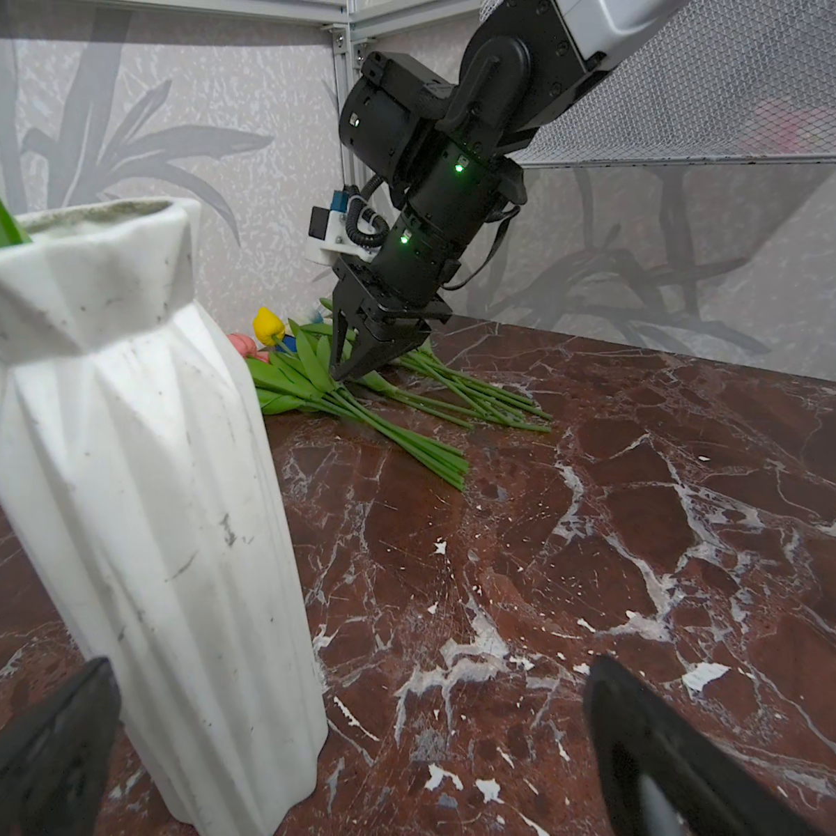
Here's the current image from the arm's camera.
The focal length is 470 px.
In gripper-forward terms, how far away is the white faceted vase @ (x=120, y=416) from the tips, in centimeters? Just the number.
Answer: 4.1
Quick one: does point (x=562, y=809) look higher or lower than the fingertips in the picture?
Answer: lower
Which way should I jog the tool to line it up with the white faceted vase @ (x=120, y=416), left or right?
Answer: left
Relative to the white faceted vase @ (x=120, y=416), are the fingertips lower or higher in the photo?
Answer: lower
